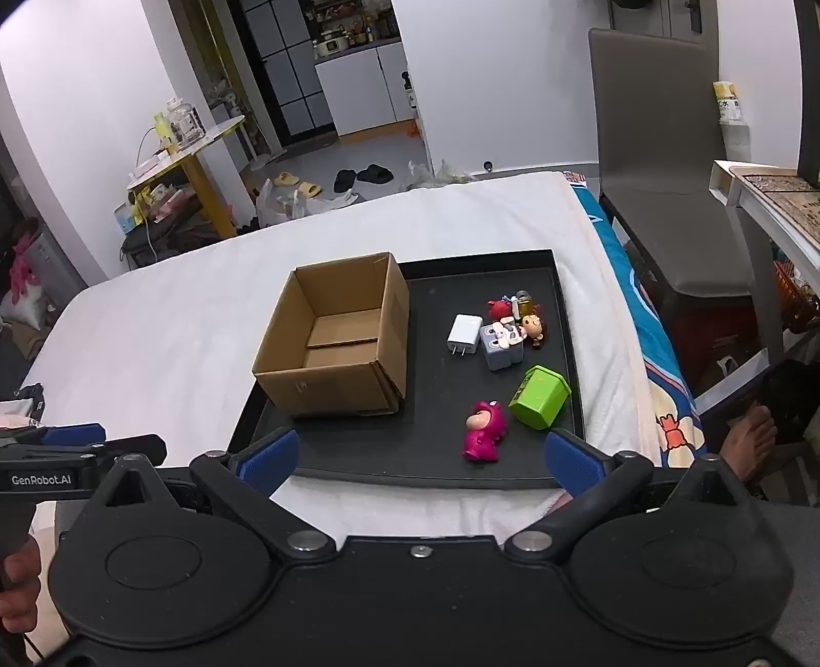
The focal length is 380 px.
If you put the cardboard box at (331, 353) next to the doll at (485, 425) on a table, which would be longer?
cardboard box
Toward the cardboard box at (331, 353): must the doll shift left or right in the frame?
left
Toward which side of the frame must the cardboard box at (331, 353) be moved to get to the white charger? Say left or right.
right
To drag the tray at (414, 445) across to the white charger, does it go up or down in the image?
up
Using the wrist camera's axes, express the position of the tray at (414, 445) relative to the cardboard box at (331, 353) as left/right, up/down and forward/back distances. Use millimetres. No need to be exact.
116 right, 97 down, 109 back
